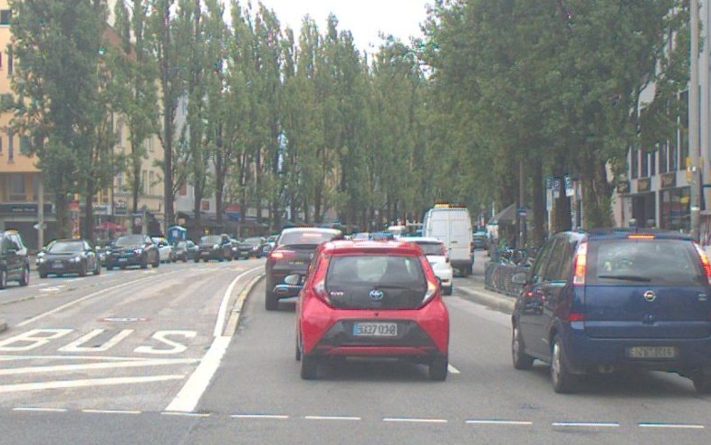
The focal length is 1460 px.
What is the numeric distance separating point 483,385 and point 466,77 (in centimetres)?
3740

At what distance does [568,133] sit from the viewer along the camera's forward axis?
52200 millimetres

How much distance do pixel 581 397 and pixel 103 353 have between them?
7318 millimetres

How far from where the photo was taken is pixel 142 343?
2080cm

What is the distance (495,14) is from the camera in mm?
52095

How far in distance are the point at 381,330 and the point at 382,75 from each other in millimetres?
37901

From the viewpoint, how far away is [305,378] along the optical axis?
51.9 ft

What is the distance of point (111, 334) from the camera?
877 inches

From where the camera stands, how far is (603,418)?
12550 millimetres

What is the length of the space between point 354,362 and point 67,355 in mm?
4725

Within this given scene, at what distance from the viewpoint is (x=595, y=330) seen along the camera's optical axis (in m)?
14.0

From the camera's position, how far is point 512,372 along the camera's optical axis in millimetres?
16909

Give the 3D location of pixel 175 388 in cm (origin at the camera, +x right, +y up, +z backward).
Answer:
(-183, -161, -1484)

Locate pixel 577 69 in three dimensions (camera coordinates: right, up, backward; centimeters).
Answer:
(751, 494, -4978)

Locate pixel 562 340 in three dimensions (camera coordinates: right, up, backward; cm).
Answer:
(207, -112, -1466)

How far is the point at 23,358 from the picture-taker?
711 inches
